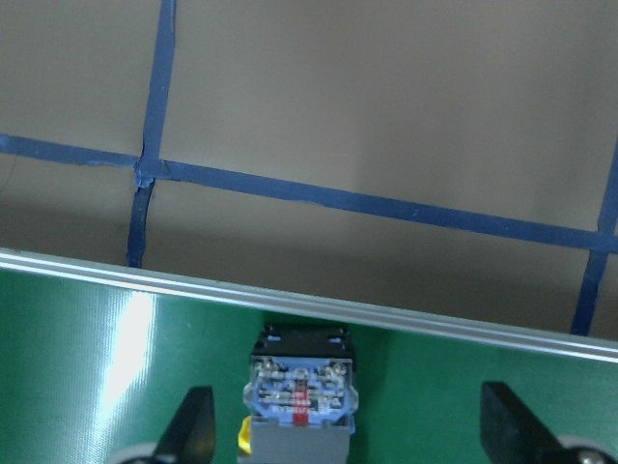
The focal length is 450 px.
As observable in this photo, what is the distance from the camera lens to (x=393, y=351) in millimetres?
186

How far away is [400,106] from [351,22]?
0.05m

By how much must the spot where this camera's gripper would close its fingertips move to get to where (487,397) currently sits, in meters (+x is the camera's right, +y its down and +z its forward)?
(0.043, -0.006, -0.020)

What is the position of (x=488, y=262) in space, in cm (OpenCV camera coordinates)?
(9.4, 1.6, 23.9)

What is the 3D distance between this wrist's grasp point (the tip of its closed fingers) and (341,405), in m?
0.02

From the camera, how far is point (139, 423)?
19.8 centimetres

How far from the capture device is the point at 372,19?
22.7 centimetres

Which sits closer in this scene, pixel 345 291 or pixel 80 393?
pixel 80 393

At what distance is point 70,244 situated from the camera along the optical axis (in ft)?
0.80

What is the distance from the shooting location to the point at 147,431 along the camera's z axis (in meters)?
0.20

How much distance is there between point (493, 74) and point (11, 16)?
9.86 inches

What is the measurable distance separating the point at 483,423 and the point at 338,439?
0.193 feet

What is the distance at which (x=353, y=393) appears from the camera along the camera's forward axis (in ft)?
0.58

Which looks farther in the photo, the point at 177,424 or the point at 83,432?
the point at 83,432

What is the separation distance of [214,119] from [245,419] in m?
0.15

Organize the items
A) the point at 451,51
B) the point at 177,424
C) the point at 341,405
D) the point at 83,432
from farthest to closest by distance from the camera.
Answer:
1. the point at 451,51
2. the point at 83,432
3. the point at 341,405
4. the point at 177,424

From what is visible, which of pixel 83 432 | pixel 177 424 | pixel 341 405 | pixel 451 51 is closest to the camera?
pixel 177 424

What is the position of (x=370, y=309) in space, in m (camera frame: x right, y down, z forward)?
(0.025, 0.032, 0.187)

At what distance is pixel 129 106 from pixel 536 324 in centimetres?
24.5

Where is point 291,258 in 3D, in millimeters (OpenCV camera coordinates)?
(-11, 14, 241)

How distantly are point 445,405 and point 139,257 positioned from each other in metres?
0.17

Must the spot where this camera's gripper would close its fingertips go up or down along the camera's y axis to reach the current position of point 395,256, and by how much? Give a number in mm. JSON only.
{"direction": "up", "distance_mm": 45}

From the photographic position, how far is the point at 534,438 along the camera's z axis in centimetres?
11.1

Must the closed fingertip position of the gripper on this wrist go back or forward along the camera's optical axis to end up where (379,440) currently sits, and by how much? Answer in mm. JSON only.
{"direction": "forward", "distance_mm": 32}

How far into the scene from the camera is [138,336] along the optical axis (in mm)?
192

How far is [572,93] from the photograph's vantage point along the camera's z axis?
9.01 inches

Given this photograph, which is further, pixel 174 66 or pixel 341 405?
pixel 174 66
